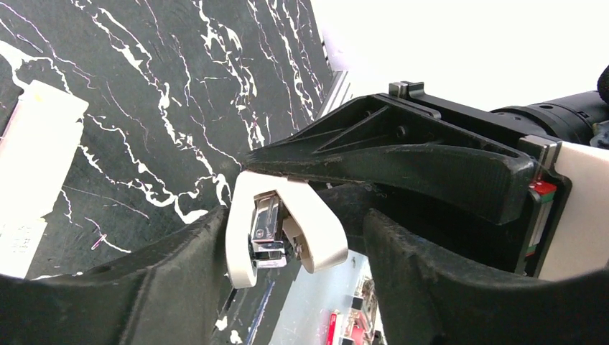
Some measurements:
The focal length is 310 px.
Compared to the surface at column 191, row 241, how much farther from the lens is the surface at column 67, row 46?
=> About 0.081 m
What distance separates the surface at column 294, row 231 from the surface at column 67, row 46?
=> About 0.177 m
Who's closer to the camera, the surface at column 561, row 144 or the surface at column 341, row 98?
=> The surface at column 561, row 144
Tell me how far into the scene the surface at column 463, row 98 sits, measured from the camera.
=> About 0.597 m
What's the spatial distance between the surface at column 561, row 144 and the surface at column 487, row 20?
=> About 0.489 m
Checking: how far is the surface at column 463, row 98 from the surface at column 191, row 241?
=> About 0.633 m
What's the depth of the surface at column 487, row 20 in this frame?
=> About 0.481 m
what depth is the surface at column 294, row 231 at
=> About 0.132 m
